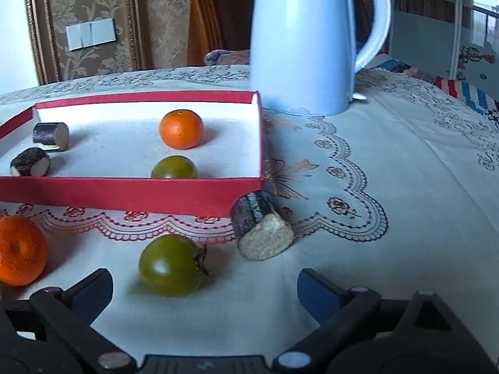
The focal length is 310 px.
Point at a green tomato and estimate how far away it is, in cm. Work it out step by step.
Pixel: (171, 264)
Edges: (142, 252), (202, 279)
Apparent size = sqrt((202 - 142)**2 + (279 - 252)**2) = 66 px
Real size ~ 3.4 cm
Depth = focal length * real size / apparent size = 310 * 3.4 / 66 = 16.0 cm
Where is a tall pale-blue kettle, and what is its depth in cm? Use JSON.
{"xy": [306, 60], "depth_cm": 34.5}
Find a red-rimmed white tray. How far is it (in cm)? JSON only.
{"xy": [116, 145], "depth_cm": 31.5}
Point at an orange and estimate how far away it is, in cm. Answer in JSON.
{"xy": [15, 249], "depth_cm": 15.4}
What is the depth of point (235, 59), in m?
1.074
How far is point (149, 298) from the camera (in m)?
0.161
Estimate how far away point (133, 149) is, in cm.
30.5
